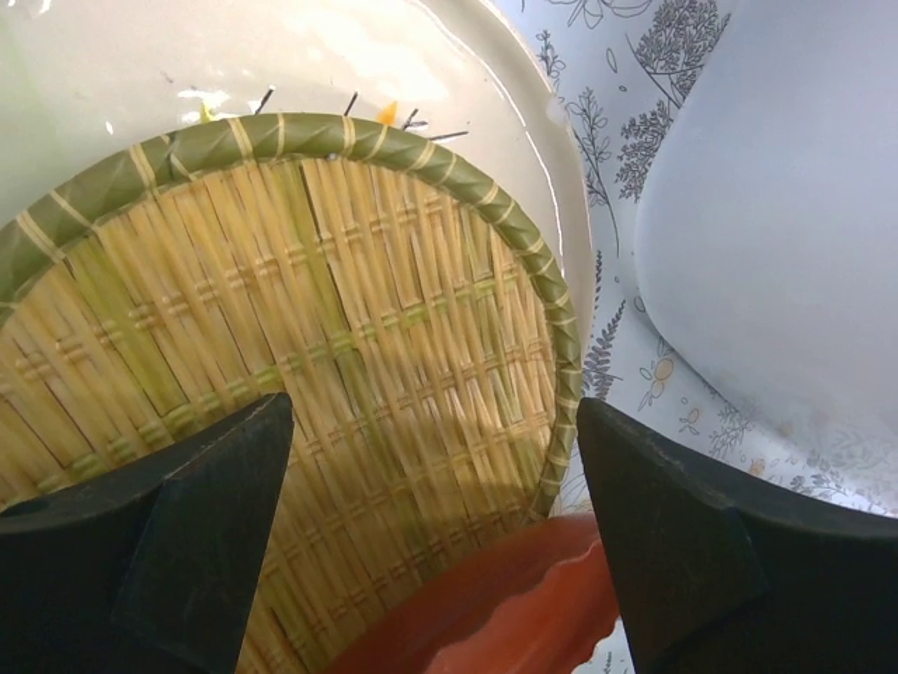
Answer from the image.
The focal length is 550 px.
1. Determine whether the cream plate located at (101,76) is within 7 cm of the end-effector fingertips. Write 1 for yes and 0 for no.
0
